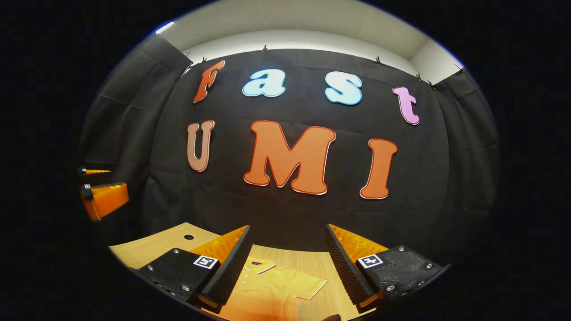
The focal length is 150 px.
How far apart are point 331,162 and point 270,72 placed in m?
0.58

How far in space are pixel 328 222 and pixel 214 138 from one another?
2.220 ft

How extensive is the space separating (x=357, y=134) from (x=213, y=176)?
680 millimetres

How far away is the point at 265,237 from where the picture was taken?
61.0 cm

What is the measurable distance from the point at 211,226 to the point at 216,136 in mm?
543

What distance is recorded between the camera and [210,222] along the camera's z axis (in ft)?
2.09

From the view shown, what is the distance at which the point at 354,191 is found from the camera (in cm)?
54.2

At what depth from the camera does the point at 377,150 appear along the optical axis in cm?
52.2

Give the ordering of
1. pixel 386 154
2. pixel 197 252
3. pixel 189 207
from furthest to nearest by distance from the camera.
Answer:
pixel 189 207, pixel 386 154, pixel 197 252

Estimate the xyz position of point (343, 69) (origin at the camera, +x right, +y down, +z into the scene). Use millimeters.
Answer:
(300, -569, 556)

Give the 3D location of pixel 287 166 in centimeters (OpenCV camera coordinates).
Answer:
(0.4, 0.9, 56.3)

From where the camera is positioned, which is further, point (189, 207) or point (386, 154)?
point (189, 207)

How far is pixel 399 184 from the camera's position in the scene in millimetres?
512

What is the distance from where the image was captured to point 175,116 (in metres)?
0.59

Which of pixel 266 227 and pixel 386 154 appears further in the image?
pixel 266 227

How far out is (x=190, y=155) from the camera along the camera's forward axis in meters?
0.62

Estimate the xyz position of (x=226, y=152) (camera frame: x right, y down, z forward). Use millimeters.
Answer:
(-269, -62, 601)

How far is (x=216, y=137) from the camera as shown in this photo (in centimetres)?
60.6

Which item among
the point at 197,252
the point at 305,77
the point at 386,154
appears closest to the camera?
the point at 197,252

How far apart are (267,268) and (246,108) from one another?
78.0 centimetres

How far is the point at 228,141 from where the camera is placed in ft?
1.96

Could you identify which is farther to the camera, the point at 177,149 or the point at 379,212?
the point at 177,149

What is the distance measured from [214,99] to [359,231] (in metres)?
1.04
